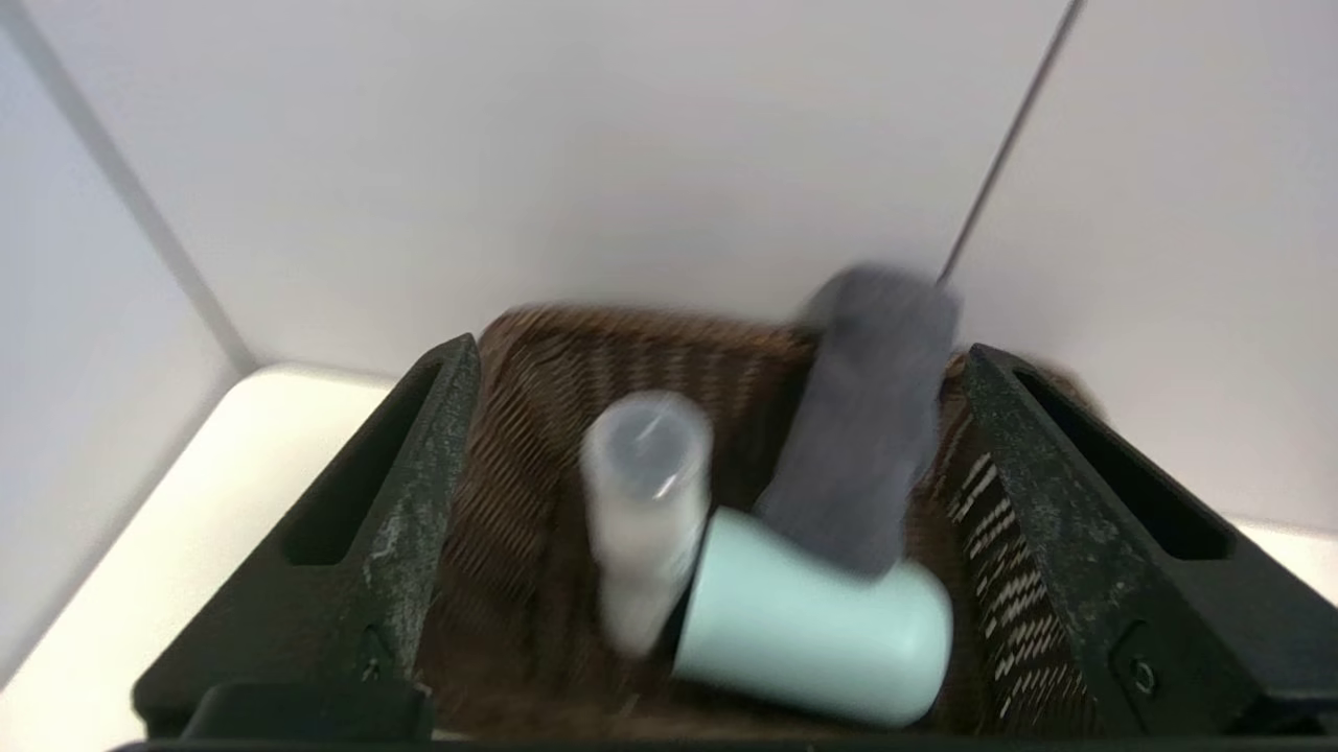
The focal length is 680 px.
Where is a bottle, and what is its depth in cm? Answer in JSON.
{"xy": [648, 437], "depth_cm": 23.7}
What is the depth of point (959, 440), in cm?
36.7
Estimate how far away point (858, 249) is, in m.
0.306
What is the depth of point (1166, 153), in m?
0.249
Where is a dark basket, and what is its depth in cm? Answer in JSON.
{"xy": [523, 672], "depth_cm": 31.2}
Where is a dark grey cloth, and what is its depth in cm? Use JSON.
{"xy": [857, 455], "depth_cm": 27.9}
